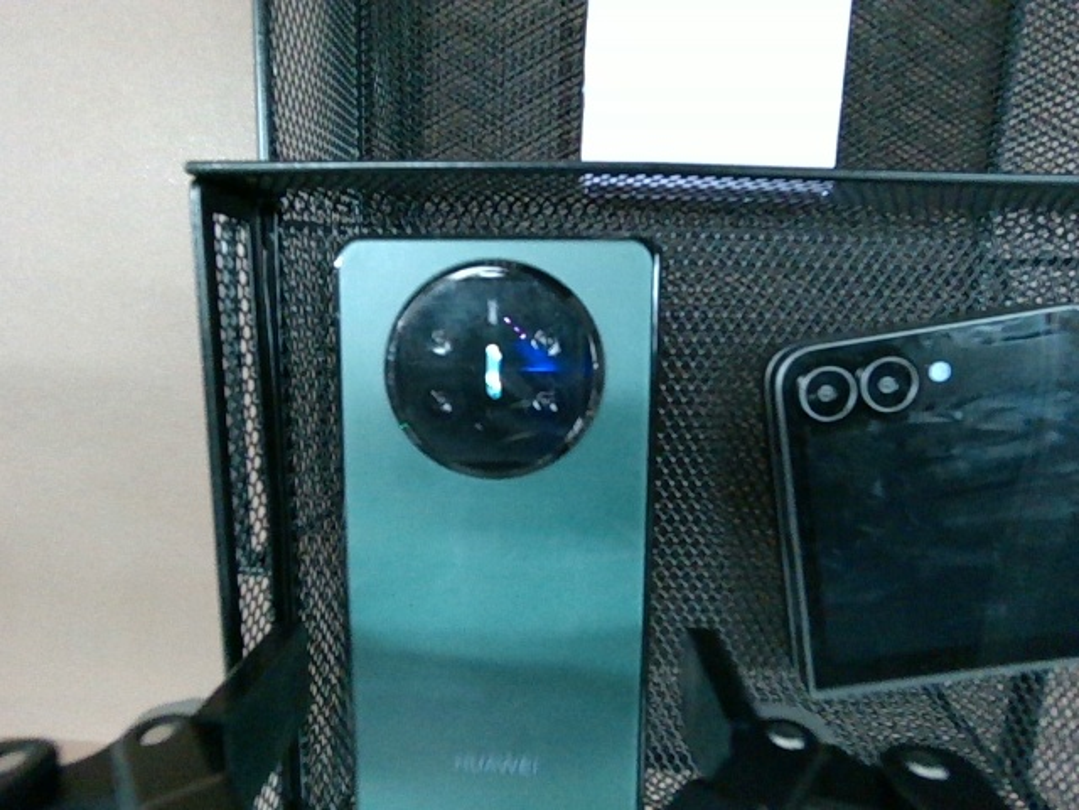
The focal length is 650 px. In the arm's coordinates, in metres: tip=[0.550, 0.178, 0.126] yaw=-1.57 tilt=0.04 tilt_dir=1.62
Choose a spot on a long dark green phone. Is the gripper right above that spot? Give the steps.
Long dark green phone: at (496, 358)
Spot straight below the gripper: (500, 645)
Error right in the picture ≈ 0.002 m
Error up in the picture ≈ 0.072 m
Picture right, in the arm's axes = (cos(yaw), sin(yaw)) = (cos(-1.57), sin(-1.57)) = (0.001, -1.000)
Picture up, in the arm's axes = (-sin(yaw), cos(yaw)) = (1.000, 0.001)
Move = error right · picture right + error up · picture up = 0.002 · (0.001, -1.000) + 0.072 · (1.000, 0.001) = (0.072, -0.002) m
New position = tip + move = (0.550, 0.178) + (0.072, -0.002) = (0.622, 0.176) m
Distance to move = √(0.072² + (-0.002)²) = 0.072 m
Lined up (within 0.02 m)? 0.072 ≥ 0.02, so no
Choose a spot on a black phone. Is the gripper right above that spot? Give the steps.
Black phone: at (928, 439)
Spot straight below the gripper: (500, 645)
Error right in the picture ≈ 0.096 m
Error up in the picture ≈ 0.053 m
Picture right, in the arm's axes = (cos(yaw), sin(yaw)) = (cos(-1.57), sin(-1.57)) = (0.001, -1.000)
Picture up, in the arm's axes = (-sin(yaw), cos(yaw)) = (1.000, 0.001)
Move = error right · picture right + error up · picture up = 0.096 · (0.001, -1.000) + 0.053 · (1.000, 0.001) = (0.053, -0.096) m
New position = tip + move = (0.550, 0.178) + (0.053, -0.096) = (0.603, 0.082) m
Distance to move = √(0.053² + (-0.096)²) = 0.110 m
Lined up (within 0.02 m)? 0.110 ≥ 0.02, so no
